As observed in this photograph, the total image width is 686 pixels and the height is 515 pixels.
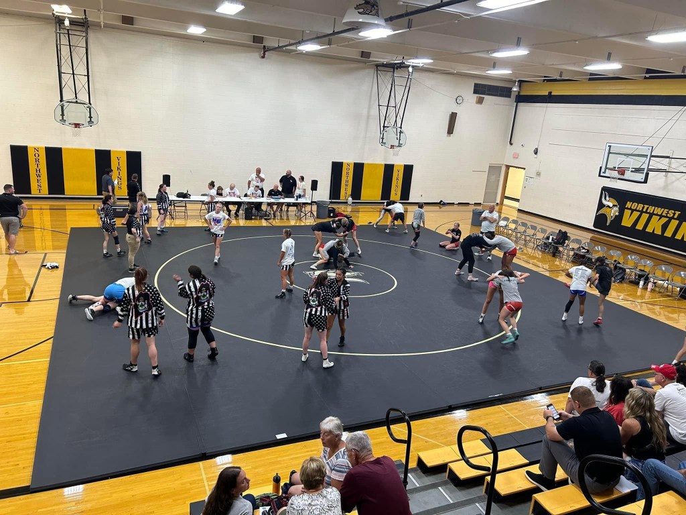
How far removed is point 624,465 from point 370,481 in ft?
6.42

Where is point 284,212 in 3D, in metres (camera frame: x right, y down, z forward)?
(-2.61, -1.98, 21.48)

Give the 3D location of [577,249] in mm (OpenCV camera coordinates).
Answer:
(8614, -283, 17734)

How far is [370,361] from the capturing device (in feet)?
29.3

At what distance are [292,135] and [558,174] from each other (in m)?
13.5

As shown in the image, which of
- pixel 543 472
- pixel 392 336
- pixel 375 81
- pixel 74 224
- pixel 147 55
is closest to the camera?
pixel 543 472

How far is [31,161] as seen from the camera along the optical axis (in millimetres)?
18625

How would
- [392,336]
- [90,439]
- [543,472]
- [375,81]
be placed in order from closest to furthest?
[543,472] < [90,439] < [392,336] < [375,81]

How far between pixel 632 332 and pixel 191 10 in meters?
14.2

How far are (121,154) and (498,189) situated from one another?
20.4 m

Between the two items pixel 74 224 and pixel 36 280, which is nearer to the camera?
pixel 36 280

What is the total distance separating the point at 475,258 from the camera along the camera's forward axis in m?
16.5

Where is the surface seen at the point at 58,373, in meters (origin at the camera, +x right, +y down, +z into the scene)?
(-4.49, 1.82, 7.62)

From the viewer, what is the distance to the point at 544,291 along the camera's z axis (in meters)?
14.0

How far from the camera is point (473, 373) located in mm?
8914

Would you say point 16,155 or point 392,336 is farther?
point 16,155

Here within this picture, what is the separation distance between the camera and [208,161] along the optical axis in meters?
21.3

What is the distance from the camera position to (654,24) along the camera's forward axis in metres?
11.0

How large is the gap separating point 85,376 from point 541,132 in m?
24.6

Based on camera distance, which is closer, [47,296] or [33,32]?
[47,296]

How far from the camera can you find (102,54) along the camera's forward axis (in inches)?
732

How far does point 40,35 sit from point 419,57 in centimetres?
1411

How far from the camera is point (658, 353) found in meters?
10.7
